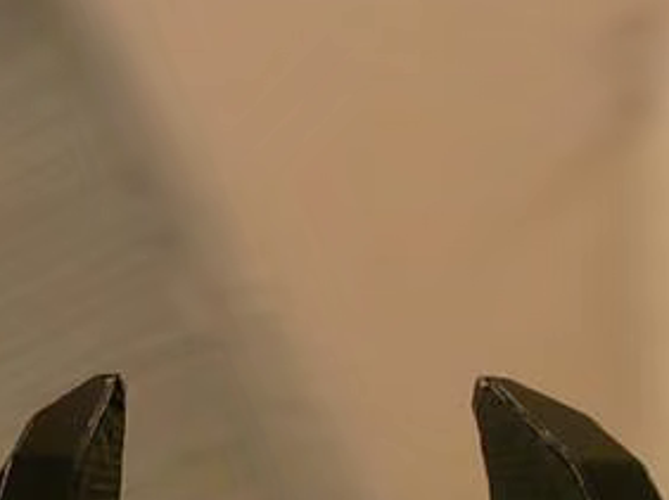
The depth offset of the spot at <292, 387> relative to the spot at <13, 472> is 381 millimeters.
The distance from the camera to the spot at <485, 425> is 114 millimeters.
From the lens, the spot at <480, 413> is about 117 millimeters away.
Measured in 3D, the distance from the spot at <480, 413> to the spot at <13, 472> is 57 millimeters.
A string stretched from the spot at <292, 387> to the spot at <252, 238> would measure 93 millimeters.
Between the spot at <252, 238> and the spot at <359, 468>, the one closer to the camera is the spot at <359, 468>.
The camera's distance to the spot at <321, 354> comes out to 465 millimeters.
